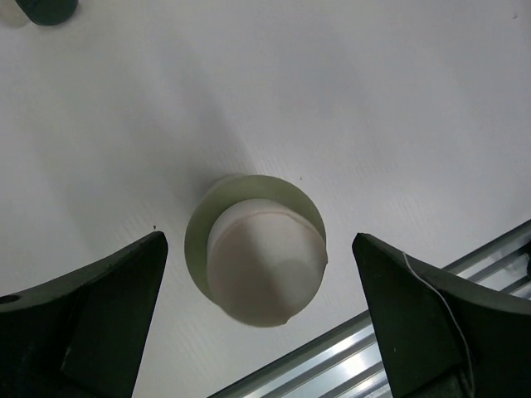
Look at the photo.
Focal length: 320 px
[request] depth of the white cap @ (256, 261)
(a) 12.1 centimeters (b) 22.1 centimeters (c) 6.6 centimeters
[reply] (a)
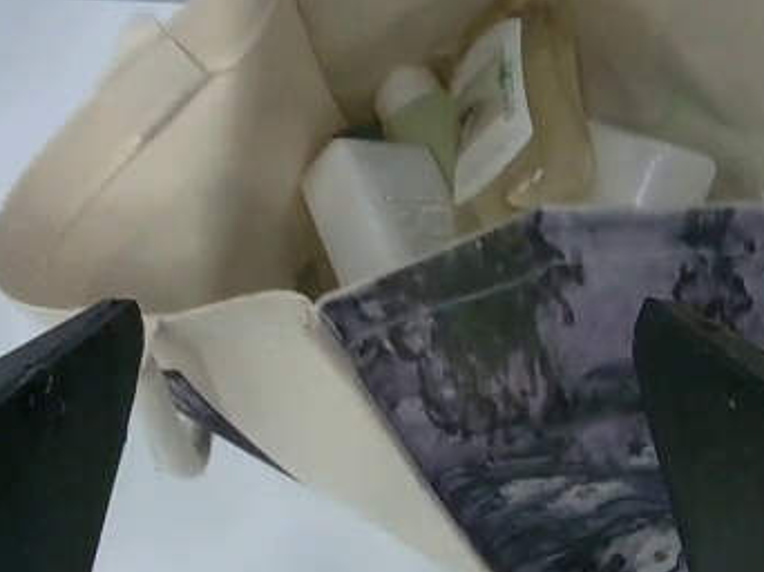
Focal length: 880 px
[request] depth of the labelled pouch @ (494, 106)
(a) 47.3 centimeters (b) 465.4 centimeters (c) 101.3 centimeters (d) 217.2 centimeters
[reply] (a)
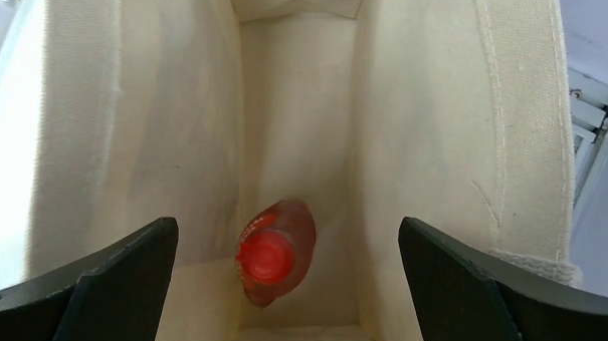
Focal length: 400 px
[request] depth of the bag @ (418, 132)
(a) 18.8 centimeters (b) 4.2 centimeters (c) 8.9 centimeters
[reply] (a)
